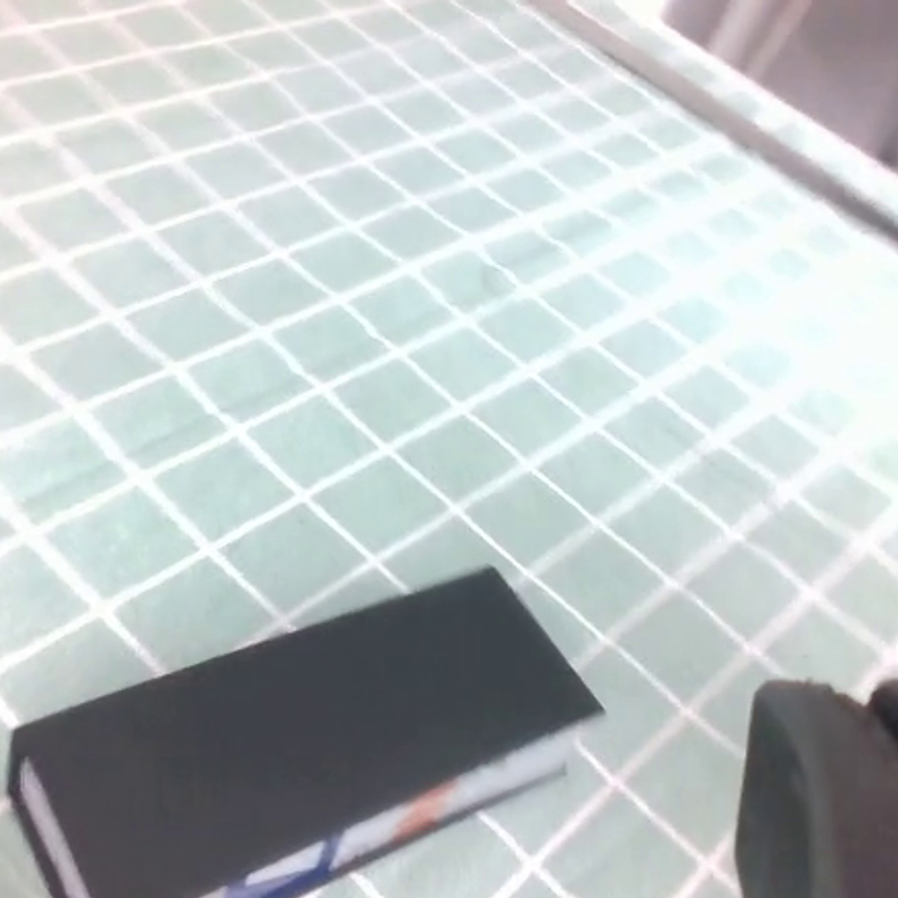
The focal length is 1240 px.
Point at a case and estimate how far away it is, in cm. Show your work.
Position in the image: (305, 746)
Edges: (41, 870), (542, 628)
Size in pixels = sqrt((542 - 41)^2 + (870 - 628)^2) = 556 px
Physical size ≈ 17.1 cm
Distance from the camera = focal length * physical size / size in pixels = 1240 * 17.1 / 556 = 38.1 cm
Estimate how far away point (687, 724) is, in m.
0.447
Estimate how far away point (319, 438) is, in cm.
49.6
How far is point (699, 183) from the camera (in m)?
0.724
